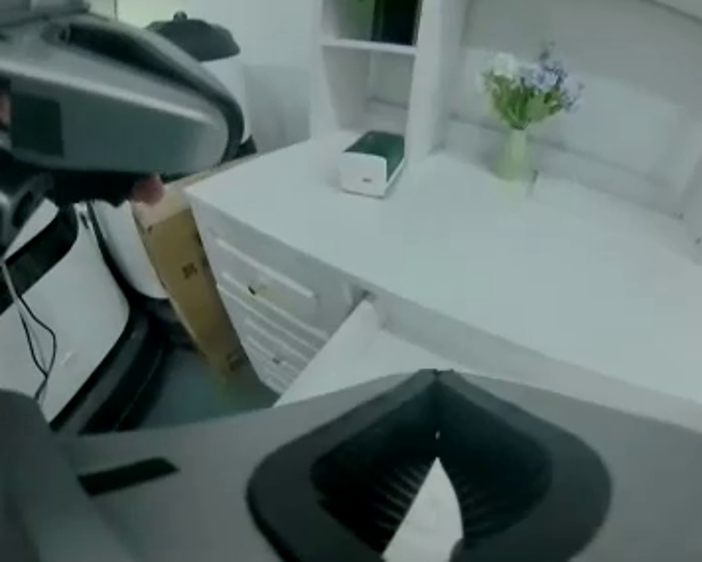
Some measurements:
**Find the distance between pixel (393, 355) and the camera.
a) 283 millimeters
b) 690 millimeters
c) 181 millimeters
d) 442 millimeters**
d

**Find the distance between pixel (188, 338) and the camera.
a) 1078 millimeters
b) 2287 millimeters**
a

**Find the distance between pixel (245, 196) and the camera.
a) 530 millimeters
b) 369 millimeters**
a

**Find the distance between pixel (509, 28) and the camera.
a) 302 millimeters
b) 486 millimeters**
b

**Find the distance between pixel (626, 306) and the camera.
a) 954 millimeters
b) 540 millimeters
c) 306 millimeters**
c

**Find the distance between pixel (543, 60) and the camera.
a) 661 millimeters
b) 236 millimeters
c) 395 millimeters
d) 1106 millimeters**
c

